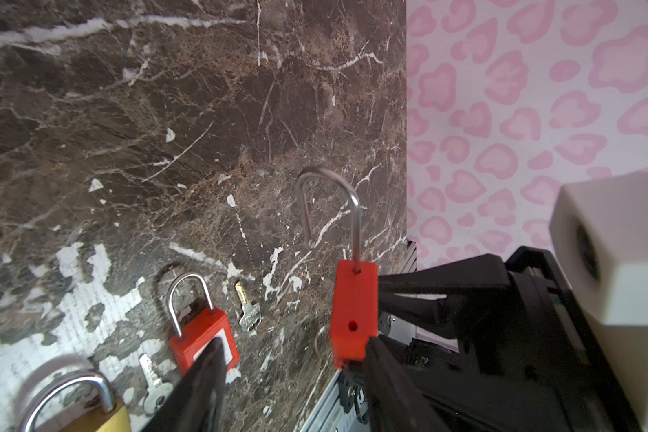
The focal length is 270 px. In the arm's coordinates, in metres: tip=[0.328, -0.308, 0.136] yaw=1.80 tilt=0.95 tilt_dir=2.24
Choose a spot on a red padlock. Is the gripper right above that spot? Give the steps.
Red padlock: pixel (356, 295)
Where the gripper would land: (130, 270)
Gap right in the picture ≈ 0.049 m
Gap up in the picture ≈ 0.003 m
Picture right, in the arm's axes = (cos(yaw), sin(yaw)) = (cos(1.80), sin(1.80)) = (-0.227, 0.974)
Picture up, in the arm's axes = (-sin(yaw), cos(yaw)) = (-0.974, -0.227)
Move = gap right × picture right + gap up × picture up = 0.049 × (-0.227, 0.974) + 0.003 × (-0.974, -0.227) = (-0.014, 0.047) m
Goal = tip + move = (0.328, -0.308) + (-0.014, 0.047) = (0.314, -0.261) m
Length of the move = √((-0.014)² + 0.047²) = 0.049 m
Lined up (within 0.02 m)? 0.049 ≥ 0.02, so no
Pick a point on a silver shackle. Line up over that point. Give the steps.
Silver shackle: pixel (84, 375)
Where the gripper would land: (130, 270)
Gap right in the picture ≈ -0.030 m
Gap up in the picture ≈ -0.043 m
Picture right, in the arm's axes = (cos(yaw), sin(yaw)) = (cos(1.80), sin(1.80)) = (-0.227, 0.974)
Picture up, in the arm's axes = (-sin(yaw), cos(yaw)) = (-0.974, -0.227)
Move = gap right × picture right + gap up × picture up = -0.030 × (-0.227, 0.974) + (-0.043) × (-0.974, -0.227) = (0.049, -0.019) m
Goal = tip + move = (0.328, -0.308) + (0.049, -0.019) = (0.377, -0.327) m
Length of the move = √(0.049² + (-0.019)²) = 0.053 m
Already lined up (within 0.02 m)? 0.053 ≥ 0.02, so no
